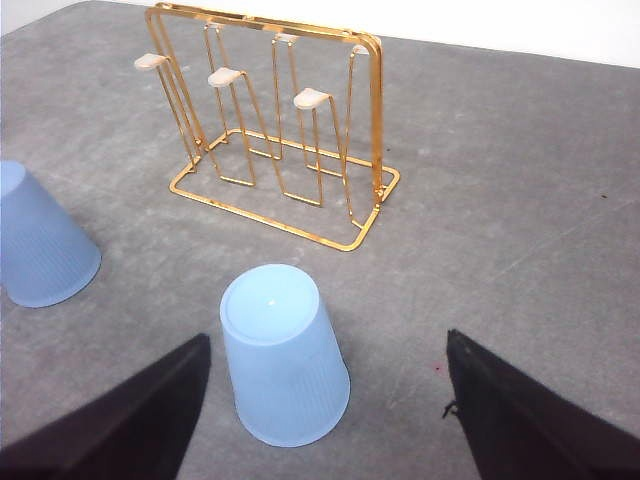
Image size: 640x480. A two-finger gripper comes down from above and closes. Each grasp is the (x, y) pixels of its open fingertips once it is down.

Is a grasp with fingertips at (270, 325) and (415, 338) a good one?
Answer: No

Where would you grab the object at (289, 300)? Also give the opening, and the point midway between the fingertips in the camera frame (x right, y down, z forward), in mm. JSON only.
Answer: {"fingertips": [[211, 365], [346, 323]], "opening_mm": 82, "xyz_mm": [-28, 62, 267]}

